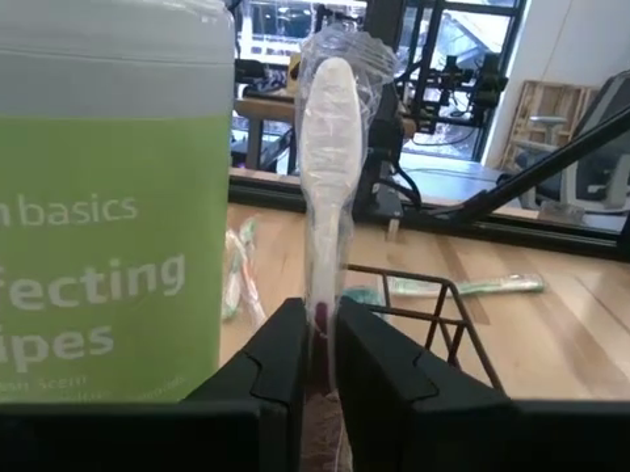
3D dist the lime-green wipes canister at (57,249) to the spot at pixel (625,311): 515 millimetres
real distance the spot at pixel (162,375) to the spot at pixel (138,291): 35 millimetres
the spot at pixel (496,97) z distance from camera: 1604 millimetres
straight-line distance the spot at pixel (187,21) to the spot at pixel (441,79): 2656 millimetres
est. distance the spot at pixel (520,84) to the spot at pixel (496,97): 3034 millimetres
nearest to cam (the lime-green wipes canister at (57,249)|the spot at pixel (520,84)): The lime-green wipes canister at (57,249)
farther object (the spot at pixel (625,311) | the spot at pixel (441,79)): The spot at pixel (441,79)
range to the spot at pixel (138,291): 117 millimetres
